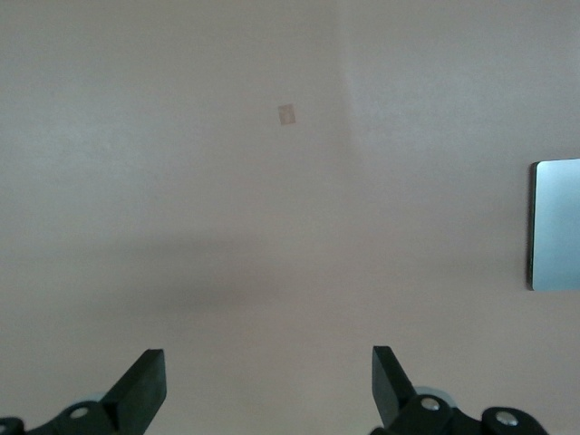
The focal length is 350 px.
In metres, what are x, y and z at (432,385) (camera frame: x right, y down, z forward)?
(0.243, 0.285, 0.605)

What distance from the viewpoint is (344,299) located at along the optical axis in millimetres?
587

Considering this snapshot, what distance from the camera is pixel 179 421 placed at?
63.0cm

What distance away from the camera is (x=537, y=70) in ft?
1.72

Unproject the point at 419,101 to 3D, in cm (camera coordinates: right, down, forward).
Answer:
(19.4, -18.5, 53.7)

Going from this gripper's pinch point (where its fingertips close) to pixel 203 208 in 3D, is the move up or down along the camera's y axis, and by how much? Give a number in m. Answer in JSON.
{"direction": "up", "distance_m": 0.083}

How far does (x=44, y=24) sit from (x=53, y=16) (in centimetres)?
1.9

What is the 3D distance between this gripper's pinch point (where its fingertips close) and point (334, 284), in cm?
42.9

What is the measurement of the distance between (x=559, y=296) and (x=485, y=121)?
1.035 feet

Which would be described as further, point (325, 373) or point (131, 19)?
point (325, 373)

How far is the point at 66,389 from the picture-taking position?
2.059 ft

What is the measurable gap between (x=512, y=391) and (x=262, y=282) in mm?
473

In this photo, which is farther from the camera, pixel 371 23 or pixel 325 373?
pixel 325 373

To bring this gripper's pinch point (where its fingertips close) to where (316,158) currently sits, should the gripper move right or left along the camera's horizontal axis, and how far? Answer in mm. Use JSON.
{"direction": "right", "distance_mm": 48}

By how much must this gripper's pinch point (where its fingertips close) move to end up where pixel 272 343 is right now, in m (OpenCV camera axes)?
(-0.025, 0.148, 0.438)

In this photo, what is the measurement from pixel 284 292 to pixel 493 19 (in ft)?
1.73

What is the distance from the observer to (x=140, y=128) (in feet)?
1.82

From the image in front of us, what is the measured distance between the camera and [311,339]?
1.966ft

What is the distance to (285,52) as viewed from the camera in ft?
1.75

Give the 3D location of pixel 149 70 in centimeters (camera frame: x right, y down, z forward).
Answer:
(-22.2, -23.5, 54.3)

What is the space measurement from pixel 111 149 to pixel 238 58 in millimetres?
250

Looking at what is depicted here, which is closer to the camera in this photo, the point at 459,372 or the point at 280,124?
the point at 280,124

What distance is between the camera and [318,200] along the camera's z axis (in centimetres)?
56.4

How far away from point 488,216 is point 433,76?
23.6 centimetres

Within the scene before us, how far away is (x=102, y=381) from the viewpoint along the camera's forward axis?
0.62 m

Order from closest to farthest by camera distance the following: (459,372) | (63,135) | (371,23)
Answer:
(371,23), (63,135), (459,372)

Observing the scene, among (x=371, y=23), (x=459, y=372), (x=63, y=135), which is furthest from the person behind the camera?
(x=459, y=372)
